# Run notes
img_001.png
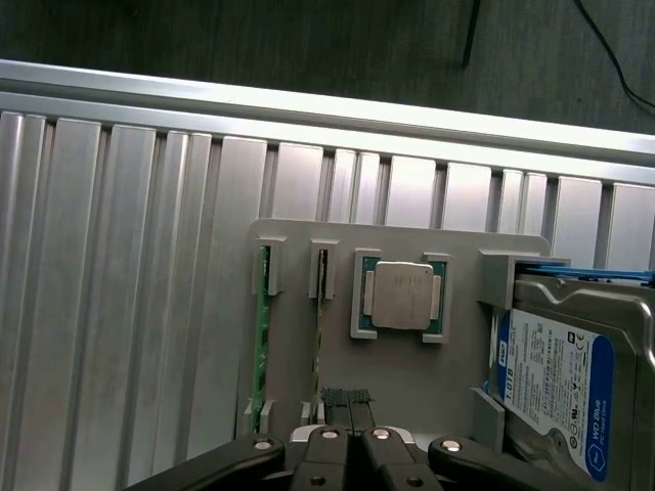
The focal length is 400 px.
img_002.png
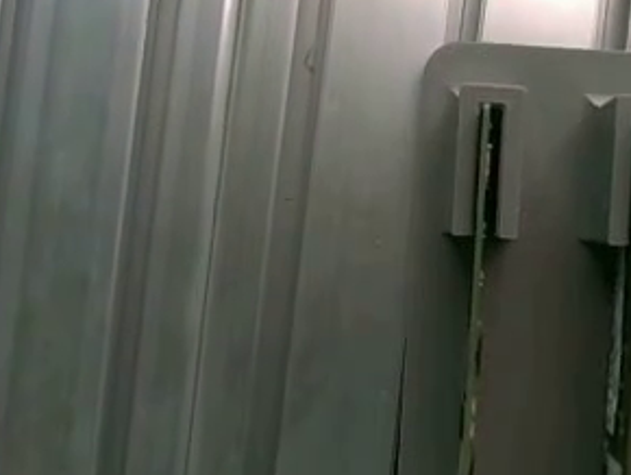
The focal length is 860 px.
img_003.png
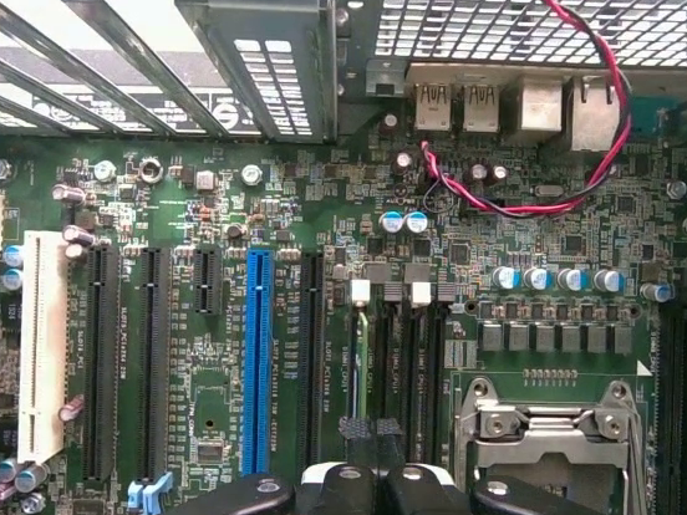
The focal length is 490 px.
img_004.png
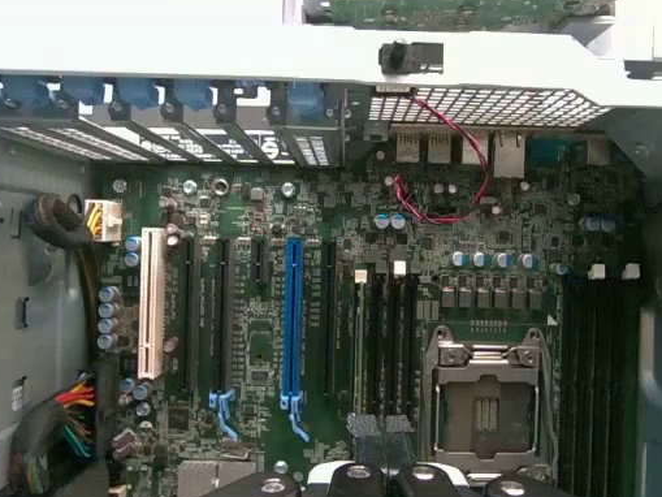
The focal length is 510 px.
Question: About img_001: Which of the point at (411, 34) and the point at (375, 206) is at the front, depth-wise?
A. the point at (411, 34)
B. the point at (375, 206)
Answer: B

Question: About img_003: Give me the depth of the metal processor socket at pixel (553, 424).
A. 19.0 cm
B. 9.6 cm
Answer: A

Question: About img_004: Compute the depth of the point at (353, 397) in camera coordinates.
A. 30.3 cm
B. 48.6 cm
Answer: A

